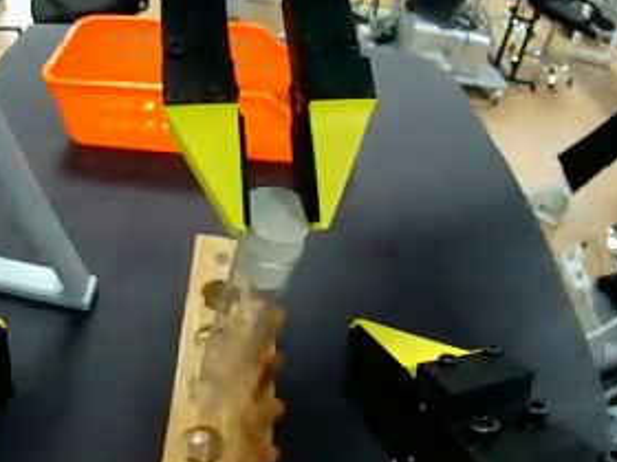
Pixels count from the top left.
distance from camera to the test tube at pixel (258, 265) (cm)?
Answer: 13.8 centimetres
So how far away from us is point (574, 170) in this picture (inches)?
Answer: 63.2 inches
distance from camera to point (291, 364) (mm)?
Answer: 343 millimetres
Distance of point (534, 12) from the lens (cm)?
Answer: 227.6 centimetres
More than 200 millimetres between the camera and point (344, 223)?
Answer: Yes
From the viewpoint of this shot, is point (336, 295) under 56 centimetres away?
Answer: Yes
